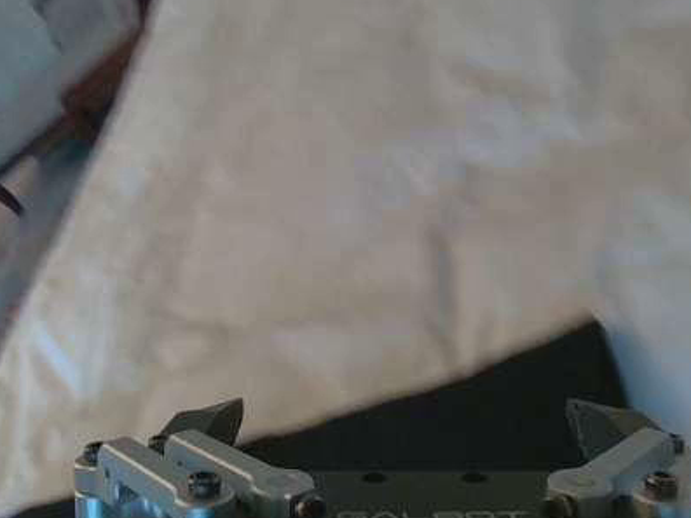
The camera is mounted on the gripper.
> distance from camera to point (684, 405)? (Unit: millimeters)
Approx. 282 mm.
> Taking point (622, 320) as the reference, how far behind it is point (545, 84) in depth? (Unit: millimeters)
Approx. 145 mm.
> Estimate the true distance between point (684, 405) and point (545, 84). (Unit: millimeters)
Approx. 260 mm.
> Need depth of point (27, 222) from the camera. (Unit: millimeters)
Approx. 3767 mm.
